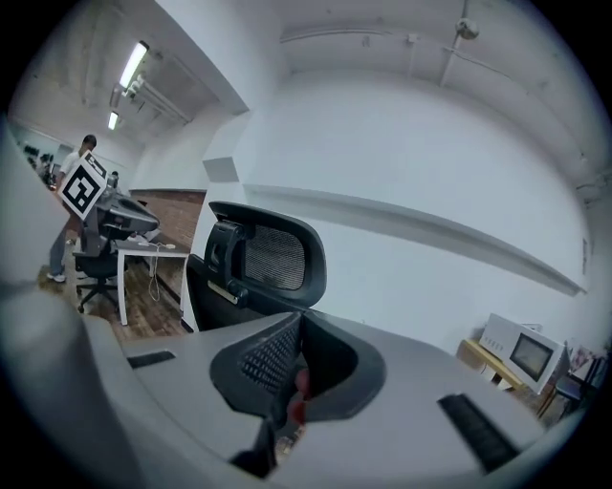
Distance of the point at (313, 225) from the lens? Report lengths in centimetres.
The point at (313, 225) sits about 106.7cm away.
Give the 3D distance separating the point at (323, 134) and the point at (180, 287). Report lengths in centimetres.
Looks like 219.0cm.
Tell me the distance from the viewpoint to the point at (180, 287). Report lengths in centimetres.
Looks like 137.9cm.
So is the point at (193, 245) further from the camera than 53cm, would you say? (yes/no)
yes
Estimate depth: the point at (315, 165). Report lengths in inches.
That's 36.5in.
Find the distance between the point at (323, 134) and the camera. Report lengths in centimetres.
I'd say 93.1cm.
